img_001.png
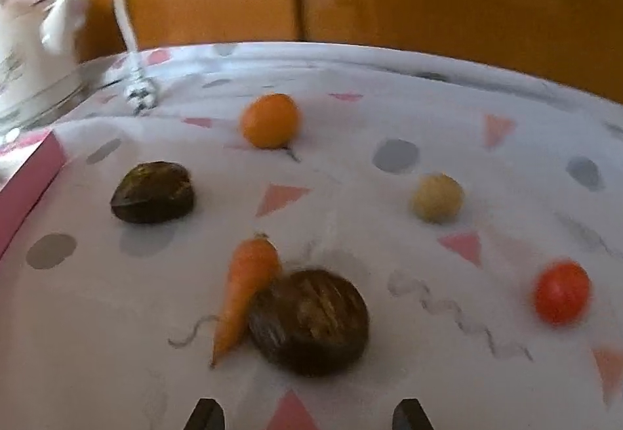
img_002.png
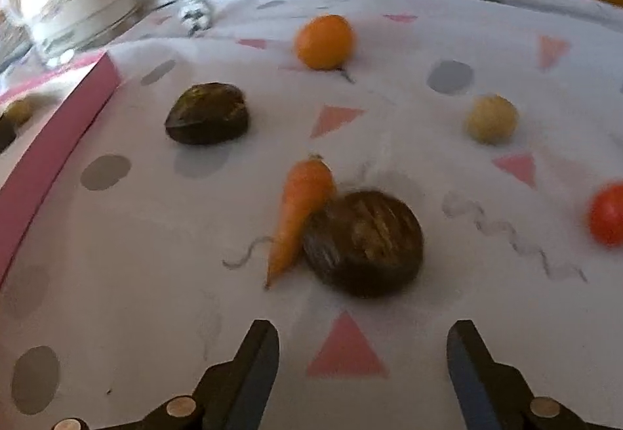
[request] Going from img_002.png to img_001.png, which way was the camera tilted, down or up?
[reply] up
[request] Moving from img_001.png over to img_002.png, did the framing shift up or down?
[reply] down
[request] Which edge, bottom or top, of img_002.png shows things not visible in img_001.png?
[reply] bottom
